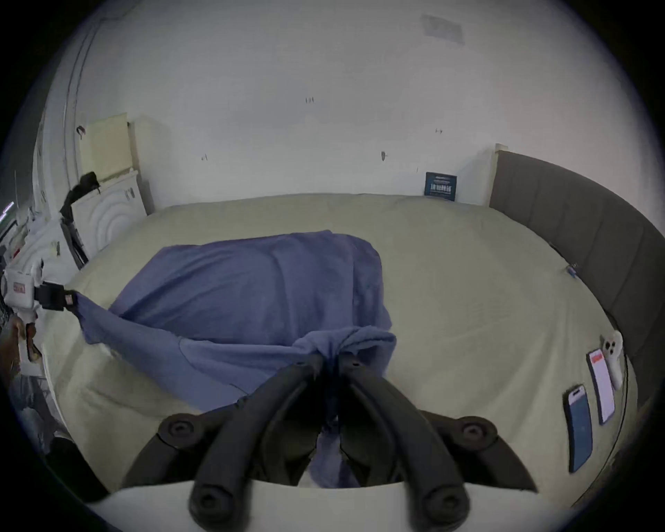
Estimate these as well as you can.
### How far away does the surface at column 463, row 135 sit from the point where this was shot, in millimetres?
Roughly 680 mm.

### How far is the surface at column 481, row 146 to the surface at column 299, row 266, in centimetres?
Somewhere around 107.8 cm.

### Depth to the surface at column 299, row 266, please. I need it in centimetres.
About 32.8 cm from the camera.

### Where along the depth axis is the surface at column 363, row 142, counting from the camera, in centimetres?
78.5 cm, roughly.

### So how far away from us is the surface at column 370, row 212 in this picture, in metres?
It's 0.620 m away.

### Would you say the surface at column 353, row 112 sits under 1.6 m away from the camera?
Yes.

